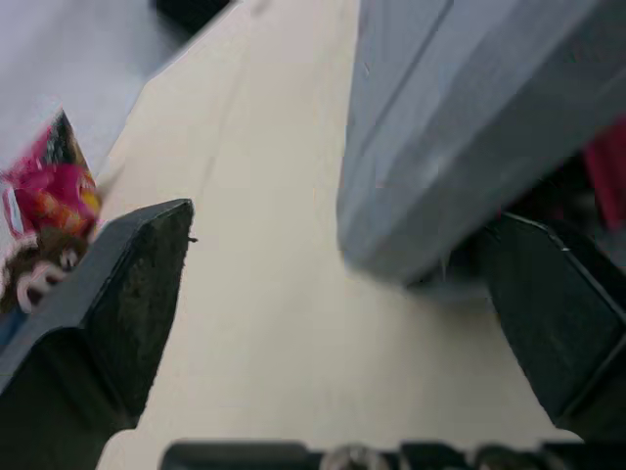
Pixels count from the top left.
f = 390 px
What's the z-distance of point [501, 158] from the camera?
6.5 centimeters
distance from camera to point [579, 281]?
6.2 centimeters
Q: distance between point [146, 373] and point [579, 281]?
7.7 centimeters
Give me the range from the camera to point [146, 373].
7.0 centimeters
distance point [548, 357] and point [95, 396]
7.8 centimeters
Could you work out the distance between point [485, 135] and point [153, 312]?
6.7 centimeters
Compute the depth of point [485, 135] in camera coordinates.
6.1 centimeters
Does point [153, 312] lie beyond 3 centimeters of the camera? Answer yes or no.
yes
